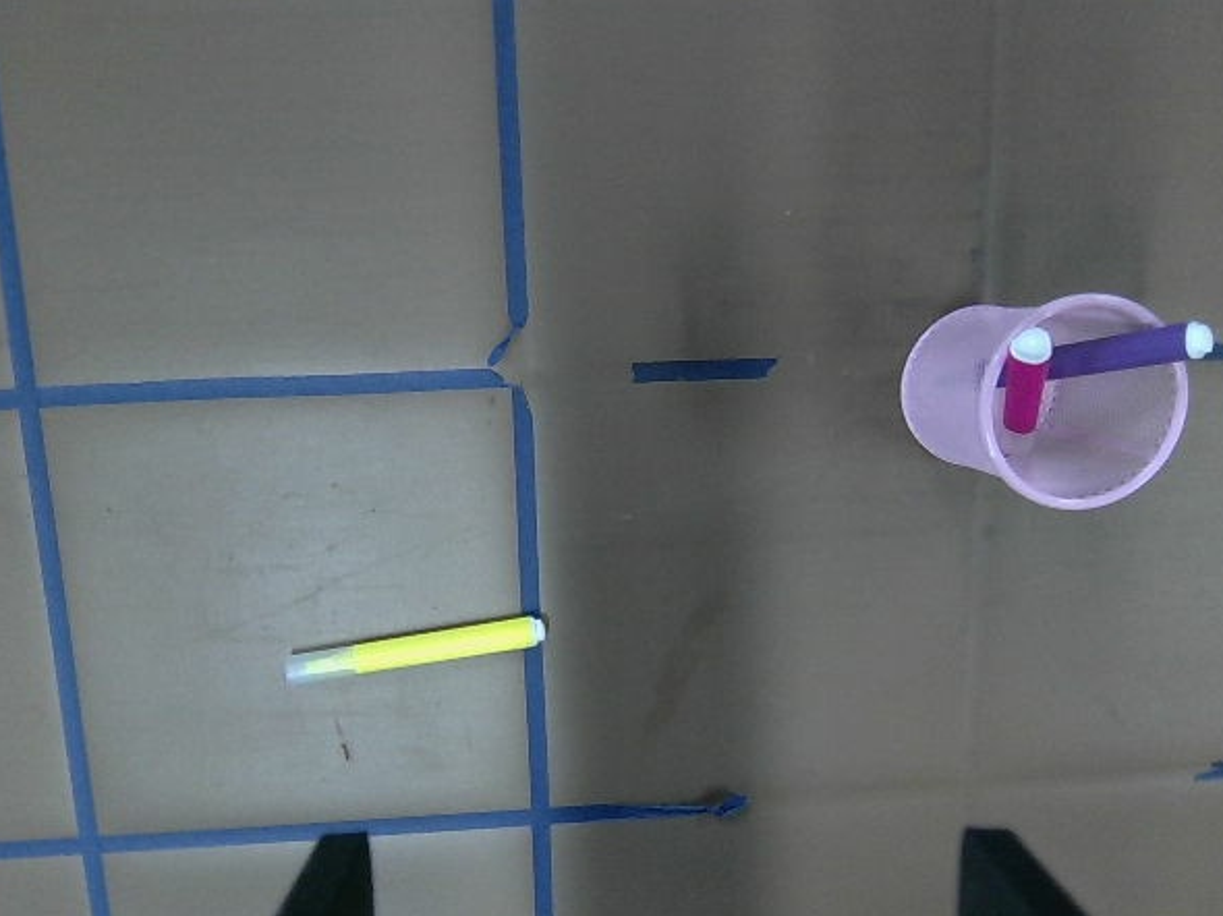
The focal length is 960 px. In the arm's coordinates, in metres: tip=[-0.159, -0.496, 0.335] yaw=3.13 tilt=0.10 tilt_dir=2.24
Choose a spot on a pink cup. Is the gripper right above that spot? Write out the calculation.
Pink cup: pixel (1058, 419)
Going straight down, the gripper lands at: (579, 488)
Gap right in the picture ≈ 0.244 m
Gap up in the picture ≈ 0.034 m
Picture right, in the arm's axes = (cos(yaw), sin(yaw)) = (cos(3.13), sin(3.13)) = (-1.000, 0.012)
Picture up, in the arm's axes = (-sin(yaw), cos(yaw)) = (-0.012, -1.000)
Move = gap right · picture right + gap up · picture up = 0.244 · (-1.000, 0.012) + 0.034 · (-0.012, -1.000) = (-0.244, -0.031) m
Target = tip + move = (-0.159, -0.496) + (-0.244, -0.031) = (-0.403, -0.527) m
Distance to move = √((-0.244)² + (-0.031)²) = 0.246 m
Lined up (within 0.02 m)? 0.246 ≥ 0.02, so no
